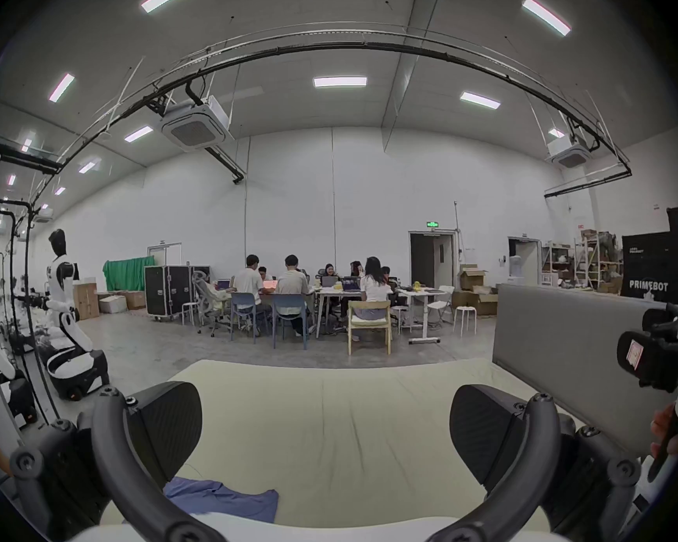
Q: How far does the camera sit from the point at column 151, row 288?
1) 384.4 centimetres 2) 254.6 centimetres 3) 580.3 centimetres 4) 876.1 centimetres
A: 1
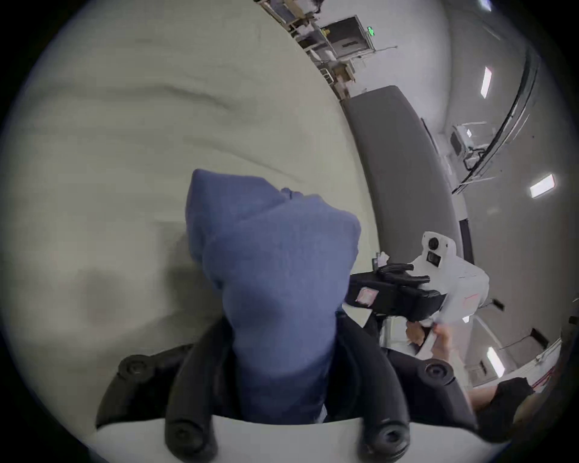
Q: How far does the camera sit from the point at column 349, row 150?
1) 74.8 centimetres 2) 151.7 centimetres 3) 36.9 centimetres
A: 1
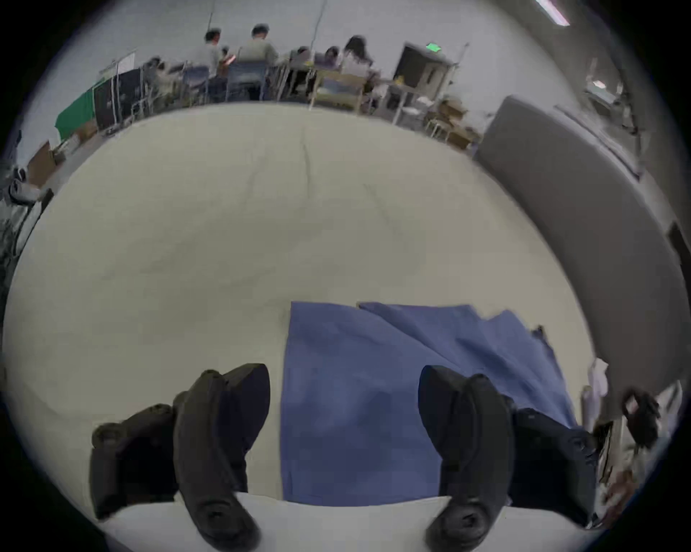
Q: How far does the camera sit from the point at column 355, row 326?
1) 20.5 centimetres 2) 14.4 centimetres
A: 1
